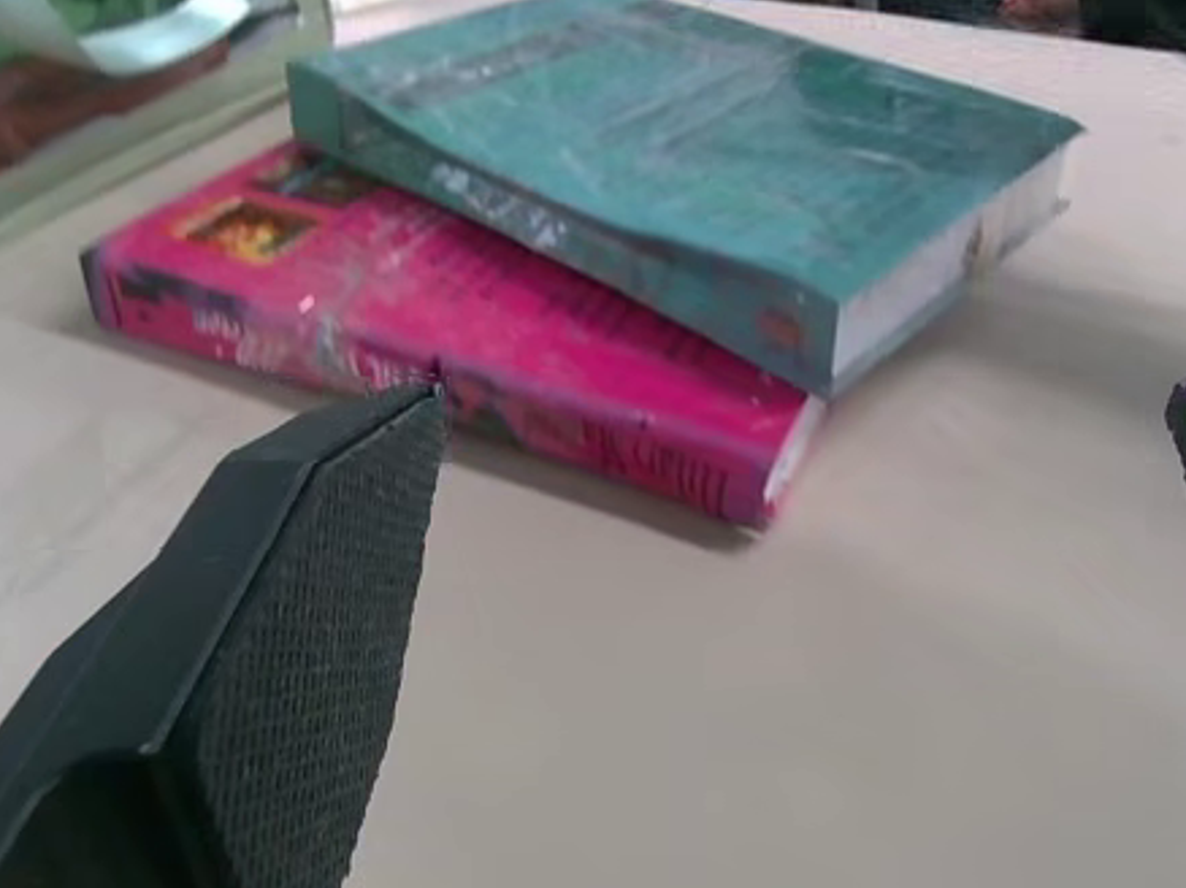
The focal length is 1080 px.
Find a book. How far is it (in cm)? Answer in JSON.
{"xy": [794, 196], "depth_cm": 31.7}
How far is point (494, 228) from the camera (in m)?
0.354
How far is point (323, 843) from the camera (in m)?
0.071
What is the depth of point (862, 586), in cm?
25.5
